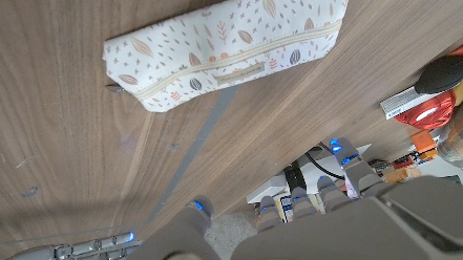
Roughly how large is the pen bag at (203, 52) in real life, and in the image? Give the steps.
Actual span: about 20.1 cm
Opposite edges: (117, 82), (346, 3)
Span in the image = sqrt((346 - 117)^2 + (82 - 3)^2) = 242 px
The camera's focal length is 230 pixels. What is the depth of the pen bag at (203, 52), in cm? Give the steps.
Distance from the camera = focal length * actual span / span in the image = 230 * 20.1 / 242 = 19.1 cm
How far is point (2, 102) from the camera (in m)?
0.21
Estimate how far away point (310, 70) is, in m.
0.28
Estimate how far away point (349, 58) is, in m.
0.28
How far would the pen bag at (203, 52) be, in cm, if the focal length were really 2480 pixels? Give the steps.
Distance from the camera = focal length * actual span / span in the image = 2480 * 20.1 / 242 = 206.0 cm
